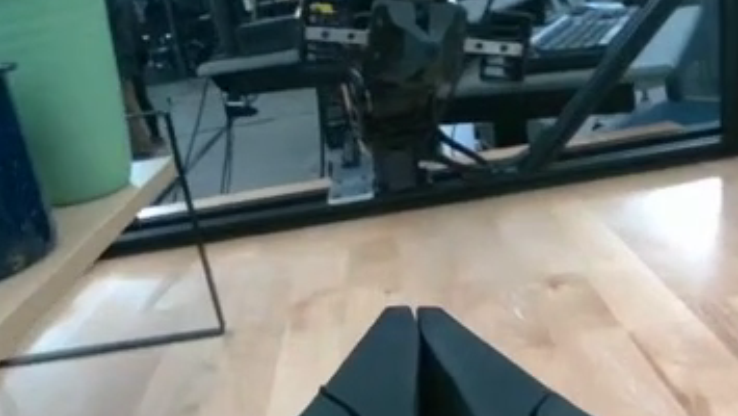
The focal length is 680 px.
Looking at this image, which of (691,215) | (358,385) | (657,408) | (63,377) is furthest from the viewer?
(691,215)

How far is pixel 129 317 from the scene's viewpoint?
58.9cm

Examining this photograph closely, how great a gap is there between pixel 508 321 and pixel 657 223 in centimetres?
20.0

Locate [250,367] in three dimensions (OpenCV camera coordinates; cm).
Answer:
(-8.5, 11.4, 47.5)

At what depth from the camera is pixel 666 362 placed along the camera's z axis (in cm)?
39.8

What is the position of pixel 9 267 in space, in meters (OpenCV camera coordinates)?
(-0.162, 0.027, 0.297)

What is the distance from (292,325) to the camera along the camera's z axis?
524 mm

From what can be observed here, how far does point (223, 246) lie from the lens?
0.72 metres

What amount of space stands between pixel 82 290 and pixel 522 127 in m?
0.63

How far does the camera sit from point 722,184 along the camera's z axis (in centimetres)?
65.0

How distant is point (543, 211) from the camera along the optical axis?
65.9 cm

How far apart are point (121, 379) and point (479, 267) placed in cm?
29.6

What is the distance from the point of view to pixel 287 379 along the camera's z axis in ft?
1.48

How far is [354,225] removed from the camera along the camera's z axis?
2.329ft

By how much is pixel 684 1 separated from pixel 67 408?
665mm

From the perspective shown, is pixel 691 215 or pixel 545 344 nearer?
pixel 545 344

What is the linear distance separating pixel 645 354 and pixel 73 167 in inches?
14.23

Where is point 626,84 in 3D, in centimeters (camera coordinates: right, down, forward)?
(32.1, -15.4, 84.8)

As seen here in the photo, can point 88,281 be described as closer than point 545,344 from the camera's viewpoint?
No

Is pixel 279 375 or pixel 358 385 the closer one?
pixel 358 385

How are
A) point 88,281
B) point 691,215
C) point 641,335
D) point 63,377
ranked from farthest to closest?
point 88,281, point 691,215, point 63,377, point 641,335

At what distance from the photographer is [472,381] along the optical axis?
7.8 cm

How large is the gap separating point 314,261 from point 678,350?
33.7cm
